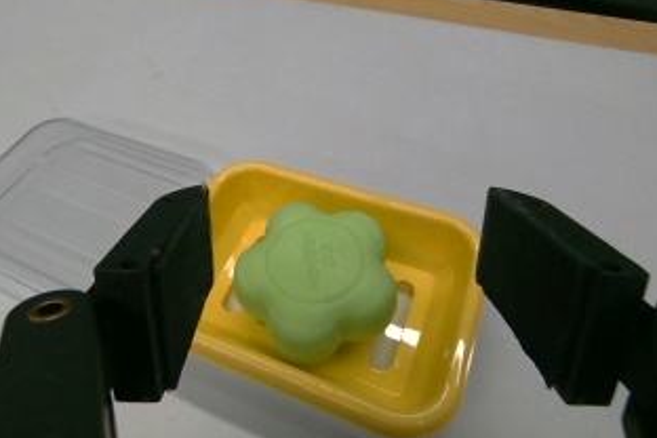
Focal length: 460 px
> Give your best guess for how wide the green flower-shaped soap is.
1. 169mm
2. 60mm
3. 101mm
2
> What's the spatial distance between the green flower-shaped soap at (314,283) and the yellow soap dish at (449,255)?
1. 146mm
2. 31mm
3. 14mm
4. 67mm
4
